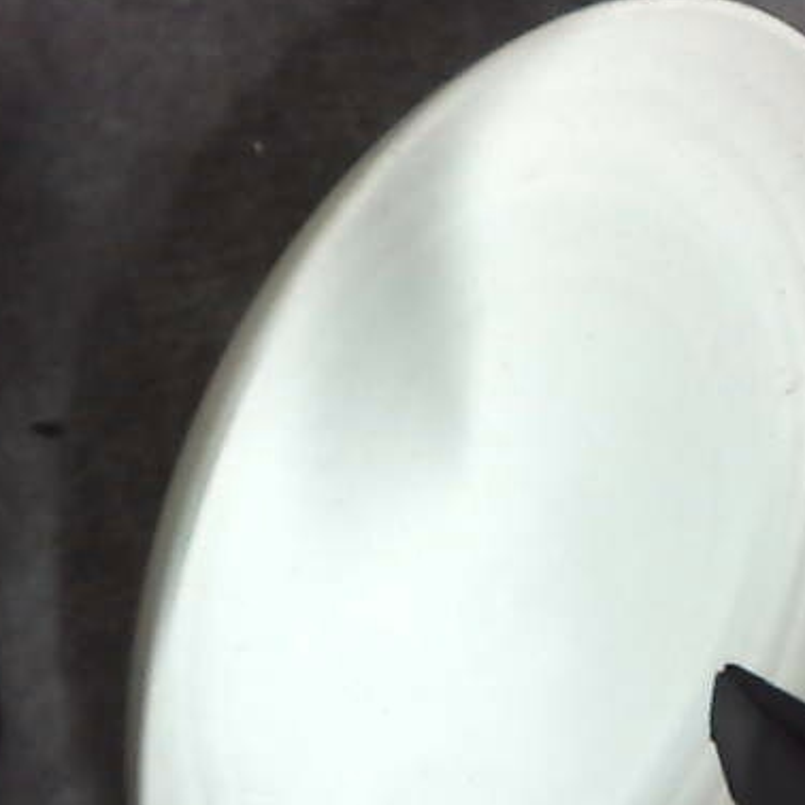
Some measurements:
- the white plate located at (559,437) relative offset (hand frame): Right 1 in / up 0 in / forward 3 in.
